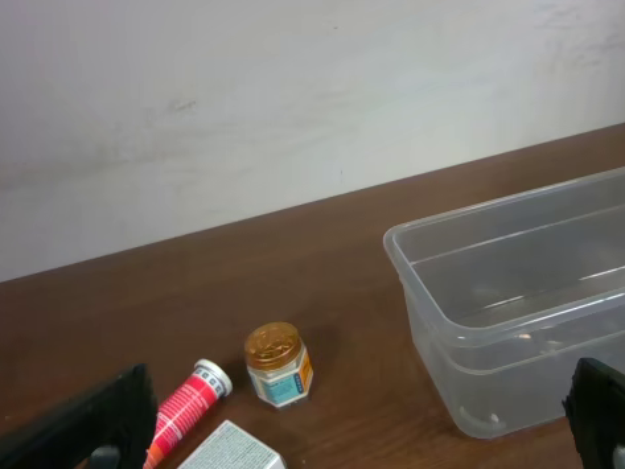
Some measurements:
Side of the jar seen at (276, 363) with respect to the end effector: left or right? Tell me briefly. Easy: left.
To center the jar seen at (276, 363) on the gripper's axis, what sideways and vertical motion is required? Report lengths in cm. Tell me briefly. It's 6.1 cm to the left and 13.7 cm down.
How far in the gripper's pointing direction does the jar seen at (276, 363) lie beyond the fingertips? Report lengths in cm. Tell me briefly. Approx. 15.2 cm.
